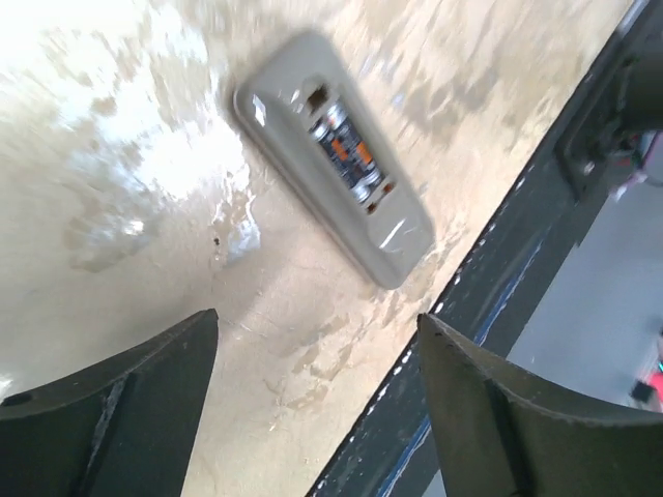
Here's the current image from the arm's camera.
- measured depth of point 5,158: 0.125 metres
- point 369,416 range from camera: 0.259 metres
- range to point 442,275: 0.274 metres
- Euclidean point 442,275–point 79,54: 0.226 metres
- distance from camera to point 538,56: 0.280 metres
- point 477,228 depth estimate: 0.285 metres
- point 527,398 range from camera: 0.073 metres
